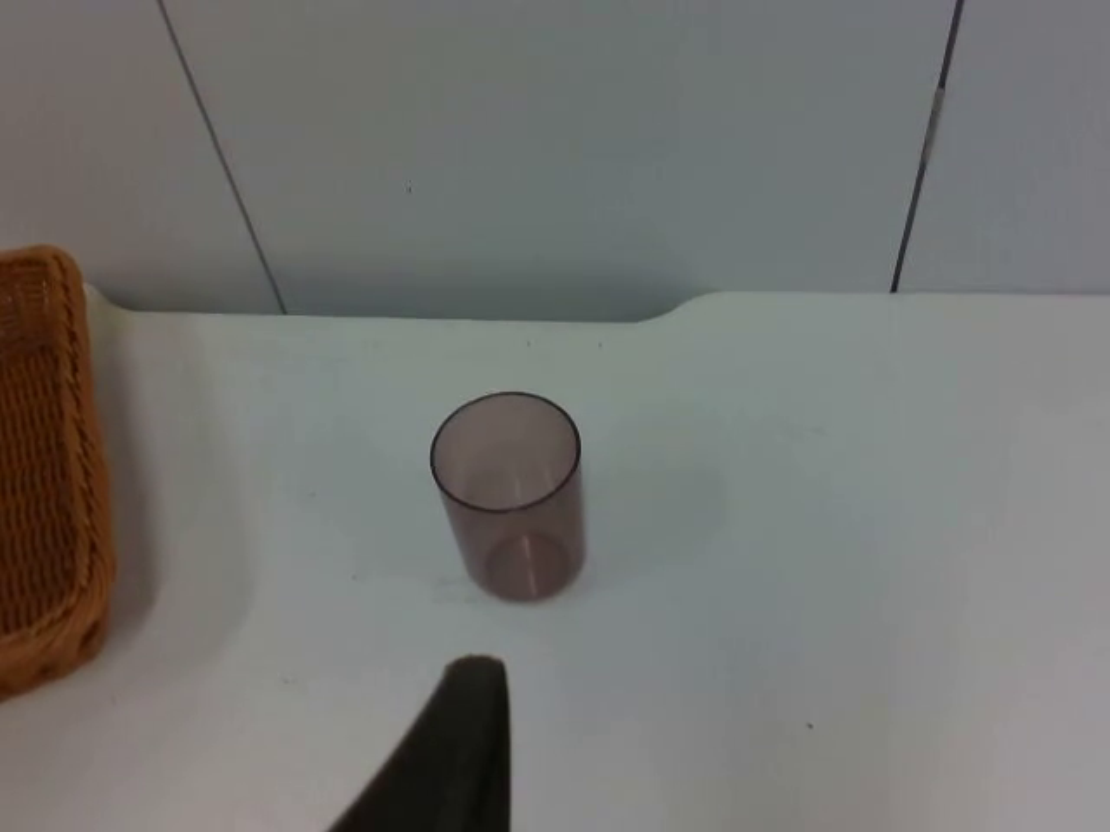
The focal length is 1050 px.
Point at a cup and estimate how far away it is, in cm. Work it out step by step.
Pixel: (507, 451)
Edges: (503, 392), (511, 600)
Size in pixels = sqrt((511 - 503)^2 + (600 - 392)^2) = 208 px
True size ≈ 10.8 cm
Depth = focal length * true size / size in pixels = 1050 * 10.8 / 208 = 54.5 cm
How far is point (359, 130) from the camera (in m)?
0.609
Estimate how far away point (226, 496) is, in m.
0.606
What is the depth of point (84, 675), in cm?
53.9
